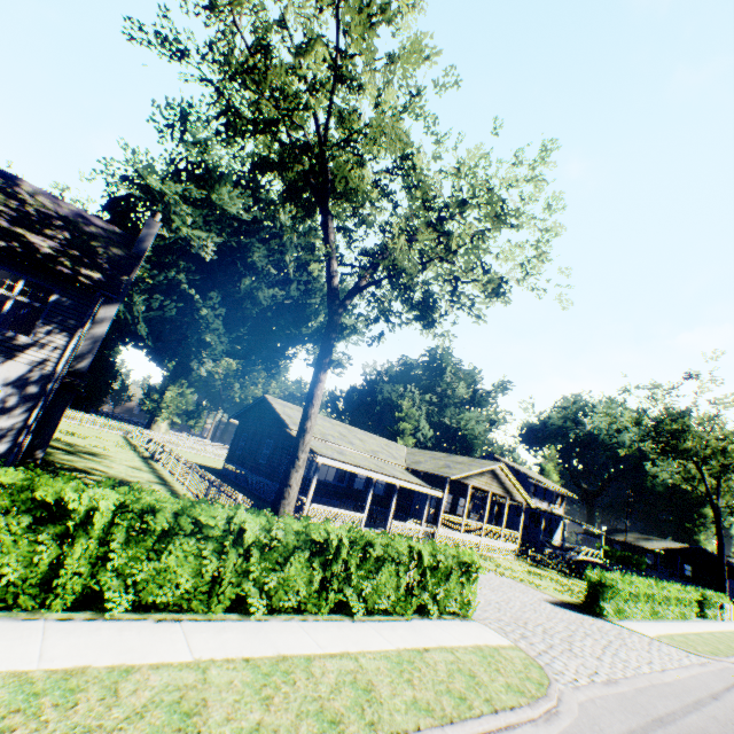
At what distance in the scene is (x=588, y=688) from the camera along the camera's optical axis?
8227 mm

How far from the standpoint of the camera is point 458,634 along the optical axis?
8984 mm

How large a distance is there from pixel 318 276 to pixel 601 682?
156 ft

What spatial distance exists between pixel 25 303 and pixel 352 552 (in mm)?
14323

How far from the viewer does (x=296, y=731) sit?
14.2 feet

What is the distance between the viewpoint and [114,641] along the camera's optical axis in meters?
5.02

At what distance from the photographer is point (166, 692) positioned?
4363mm

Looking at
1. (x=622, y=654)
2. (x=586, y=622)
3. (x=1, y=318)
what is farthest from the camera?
(x=586, y=622)

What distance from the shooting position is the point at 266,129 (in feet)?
46.2

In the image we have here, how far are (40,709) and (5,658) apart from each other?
1.01m

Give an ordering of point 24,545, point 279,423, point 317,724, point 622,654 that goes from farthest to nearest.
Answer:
point 279,423
point 622,654
point 24,545
point 317,724

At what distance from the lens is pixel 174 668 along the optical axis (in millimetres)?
4824

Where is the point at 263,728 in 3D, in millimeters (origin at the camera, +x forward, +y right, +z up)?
(4227, -1195, -4167)

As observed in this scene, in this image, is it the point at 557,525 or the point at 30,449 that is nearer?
the point at 30,449

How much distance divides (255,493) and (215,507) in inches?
716

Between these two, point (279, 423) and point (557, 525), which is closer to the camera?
point (279, 423)

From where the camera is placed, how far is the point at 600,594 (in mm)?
16500

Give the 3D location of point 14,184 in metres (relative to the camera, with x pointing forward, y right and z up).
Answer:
(15.98, -15.35, 7.96)

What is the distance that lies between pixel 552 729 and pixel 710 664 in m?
13.1

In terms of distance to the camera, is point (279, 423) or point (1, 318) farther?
point (279, 423)

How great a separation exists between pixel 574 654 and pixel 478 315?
1116 cm

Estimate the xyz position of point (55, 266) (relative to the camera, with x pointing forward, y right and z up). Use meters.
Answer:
(13.17, -11.18, 3.60)

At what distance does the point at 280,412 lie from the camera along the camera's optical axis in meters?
25.1
